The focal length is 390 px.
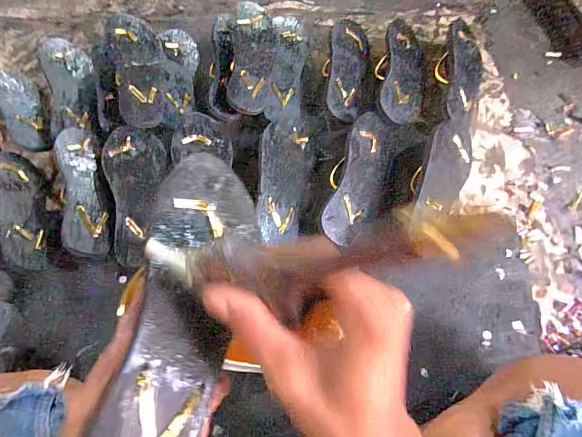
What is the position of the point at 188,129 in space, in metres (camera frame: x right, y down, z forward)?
(-0.178, -0.155, 0.677)

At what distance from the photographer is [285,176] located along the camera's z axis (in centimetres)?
63.7

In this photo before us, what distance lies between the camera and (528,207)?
2.055 feet

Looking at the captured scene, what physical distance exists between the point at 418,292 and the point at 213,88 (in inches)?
19.85

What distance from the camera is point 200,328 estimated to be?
0.275 m

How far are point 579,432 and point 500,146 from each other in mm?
475

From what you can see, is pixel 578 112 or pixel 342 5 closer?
pixel 578 112

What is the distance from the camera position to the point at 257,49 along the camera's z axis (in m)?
0.729

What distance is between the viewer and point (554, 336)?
21.18 inches

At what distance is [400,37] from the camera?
74.0cm

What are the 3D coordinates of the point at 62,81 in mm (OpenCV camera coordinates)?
(-440, -265, 752)

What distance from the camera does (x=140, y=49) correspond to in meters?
0.738

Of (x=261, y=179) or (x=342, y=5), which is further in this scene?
(x=342, y=5)

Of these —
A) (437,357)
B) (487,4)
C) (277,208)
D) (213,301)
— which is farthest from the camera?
(487,4)

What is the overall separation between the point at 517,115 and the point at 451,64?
14.8cm

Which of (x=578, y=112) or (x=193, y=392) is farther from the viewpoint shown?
(x=578, y=112)

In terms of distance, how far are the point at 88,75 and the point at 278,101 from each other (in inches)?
15.70

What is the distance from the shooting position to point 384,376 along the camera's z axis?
8.33 inches

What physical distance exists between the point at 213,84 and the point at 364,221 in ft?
1.261

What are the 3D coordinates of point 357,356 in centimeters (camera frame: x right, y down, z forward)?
(3.5, 7.2, 20.4)

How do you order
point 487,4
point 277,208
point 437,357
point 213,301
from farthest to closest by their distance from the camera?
point 487,4 > point 277,208 > point 437,357 > point 213,301

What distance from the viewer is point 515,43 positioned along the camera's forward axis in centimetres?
80.8

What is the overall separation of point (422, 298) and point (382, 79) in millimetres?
398
